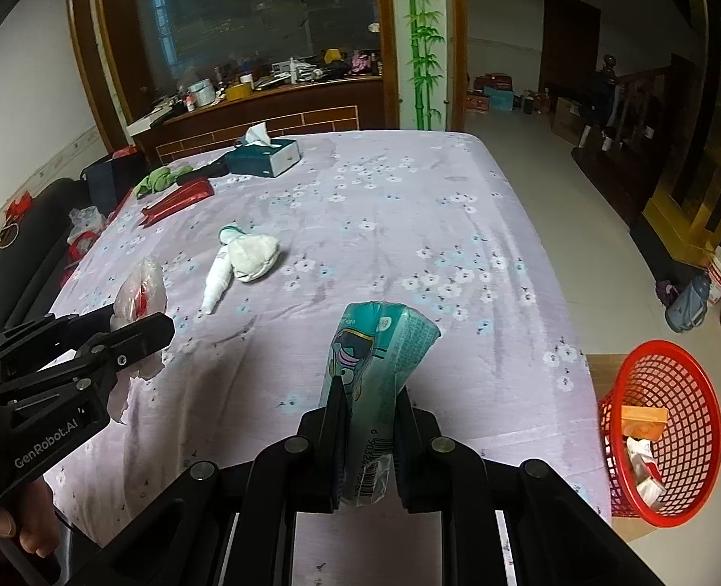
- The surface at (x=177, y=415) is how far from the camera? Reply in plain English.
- Estimated at 253 mm.
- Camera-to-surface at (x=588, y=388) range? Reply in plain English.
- 227 mm.
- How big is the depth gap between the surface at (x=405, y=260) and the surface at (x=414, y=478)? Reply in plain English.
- Depth difference is 302 mm.
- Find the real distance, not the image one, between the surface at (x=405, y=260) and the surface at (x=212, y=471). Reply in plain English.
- About 333 mm.
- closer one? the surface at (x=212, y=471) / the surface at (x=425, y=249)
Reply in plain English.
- Should be the surface at (x=212, y=471).
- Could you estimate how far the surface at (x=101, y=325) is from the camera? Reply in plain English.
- Roughly 129 mm.
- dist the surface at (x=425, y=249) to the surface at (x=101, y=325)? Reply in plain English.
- Around 350 mm.
